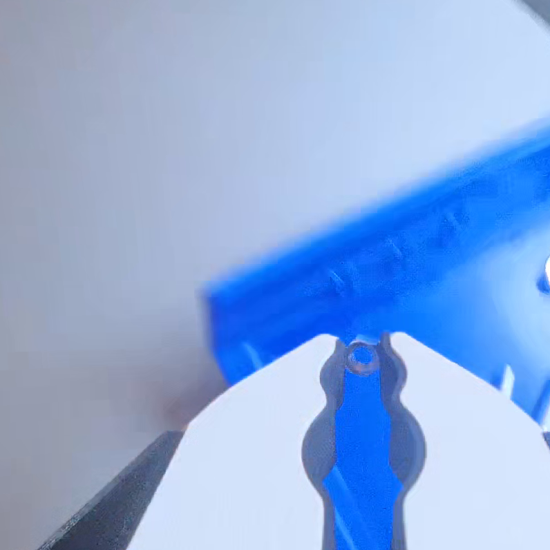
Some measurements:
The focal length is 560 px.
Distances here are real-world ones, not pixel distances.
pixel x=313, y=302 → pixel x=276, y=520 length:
0.142 m
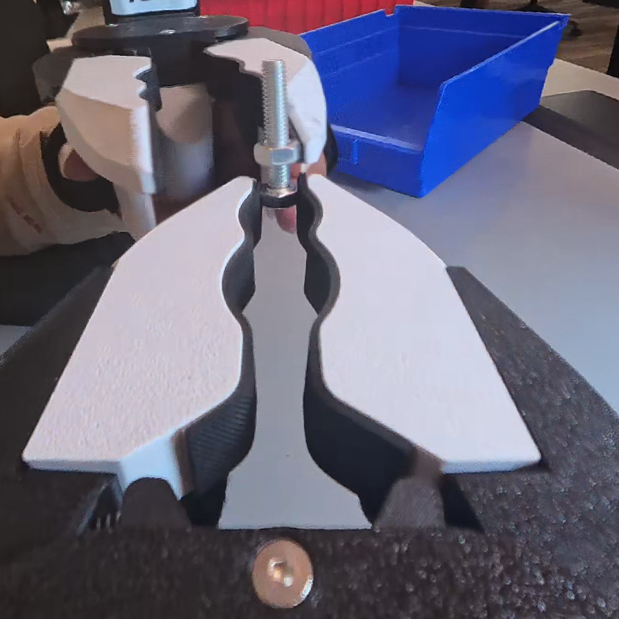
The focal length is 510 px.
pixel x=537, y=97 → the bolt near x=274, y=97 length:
0.543 m
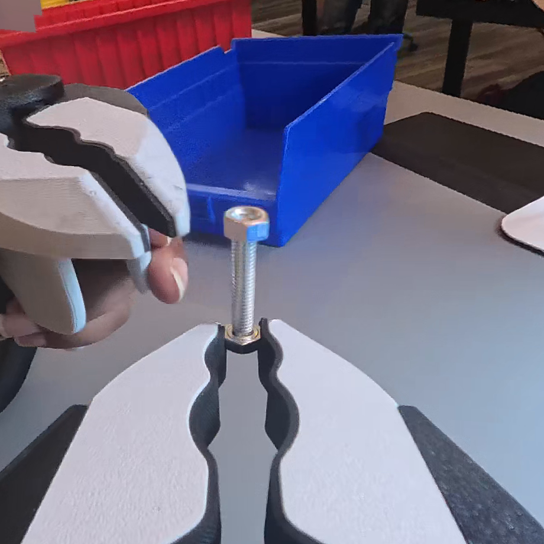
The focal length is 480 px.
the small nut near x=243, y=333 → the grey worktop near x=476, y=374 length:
0.214 m
